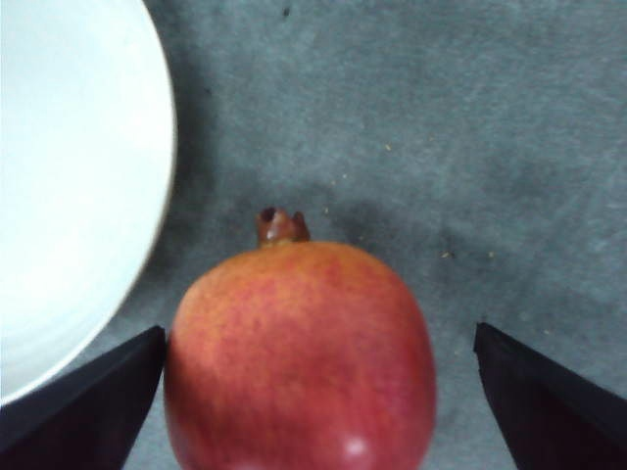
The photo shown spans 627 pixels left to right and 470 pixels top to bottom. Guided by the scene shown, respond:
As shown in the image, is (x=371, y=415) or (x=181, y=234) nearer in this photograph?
(x=371, y=415)

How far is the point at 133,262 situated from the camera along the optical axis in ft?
0.511

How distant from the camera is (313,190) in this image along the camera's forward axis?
0.170m

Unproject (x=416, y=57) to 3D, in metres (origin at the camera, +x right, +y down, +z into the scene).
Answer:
(0.036, -0.067, 0.168)

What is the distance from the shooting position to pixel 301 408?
0.097 metres

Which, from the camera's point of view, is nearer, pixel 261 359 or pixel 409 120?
pixel 261 359

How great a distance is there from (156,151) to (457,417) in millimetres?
145

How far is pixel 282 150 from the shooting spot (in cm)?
17.2

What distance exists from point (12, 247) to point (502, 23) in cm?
20.8

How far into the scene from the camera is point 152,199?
15.7 cm

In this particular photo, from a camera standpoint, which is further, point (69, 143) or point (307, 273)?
point (69, 143)

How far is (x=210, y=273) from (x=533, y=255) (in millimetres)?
114

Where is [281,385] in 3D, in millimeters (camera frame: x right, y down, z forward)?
(-9, 34, 98)

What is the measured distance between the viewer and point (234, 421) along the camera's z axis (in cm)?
9.6

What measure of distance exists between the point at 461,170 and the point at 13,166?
0.581 ft

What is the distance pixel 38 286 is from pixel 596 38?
0.756ft

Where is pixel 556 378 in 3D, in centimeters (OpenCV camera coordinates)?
(4.9, 3.0, 9.3)

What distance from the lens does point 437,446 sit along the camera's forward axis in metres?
0.163

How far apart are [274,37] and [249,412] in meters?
0.139

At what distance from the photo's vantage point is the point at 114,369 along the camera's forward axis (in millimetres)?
95

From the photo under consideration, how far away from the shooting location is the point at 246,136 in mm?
173
